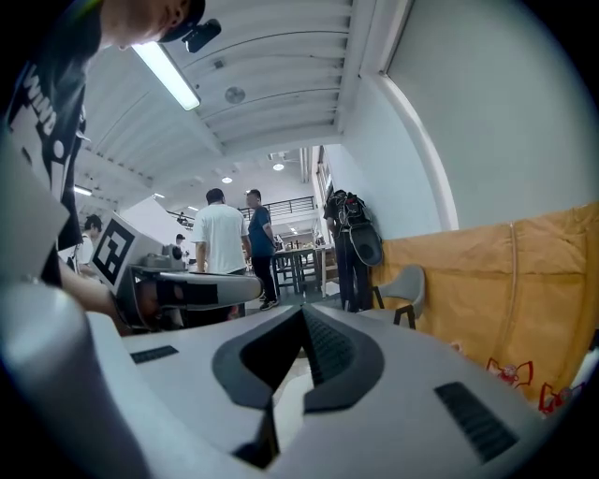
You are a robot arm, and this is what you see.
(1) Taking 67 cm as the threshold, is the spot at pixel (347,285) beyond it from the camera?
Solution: yes
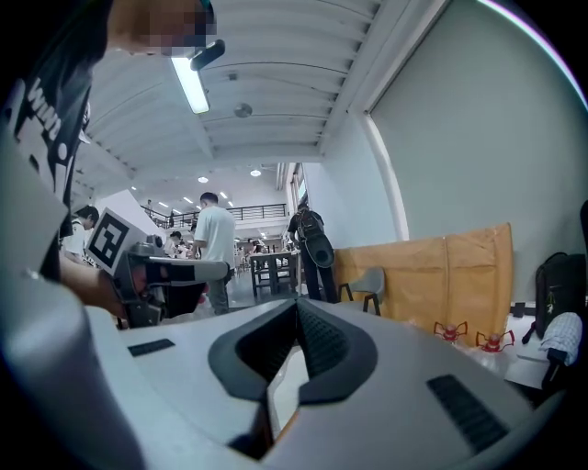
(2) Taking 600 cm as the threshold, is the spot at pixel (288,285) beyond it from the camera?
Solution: no
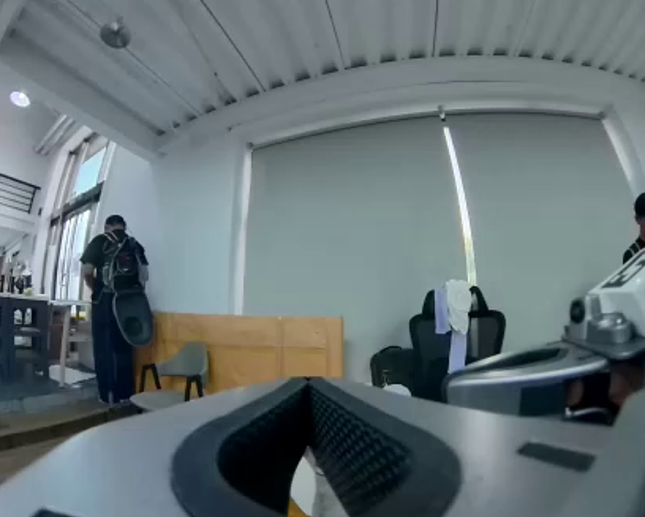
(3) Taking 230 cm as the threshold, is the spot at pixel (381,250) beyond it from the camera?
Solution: no
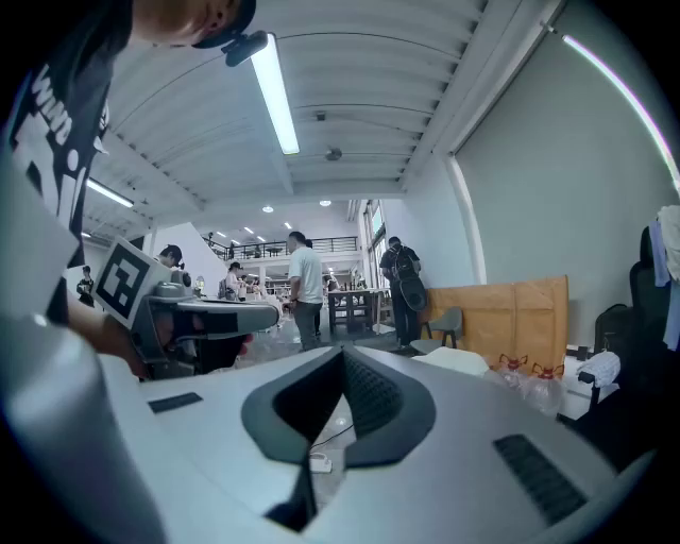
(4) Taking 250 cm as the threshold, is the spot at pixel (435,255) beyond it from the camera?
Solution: no
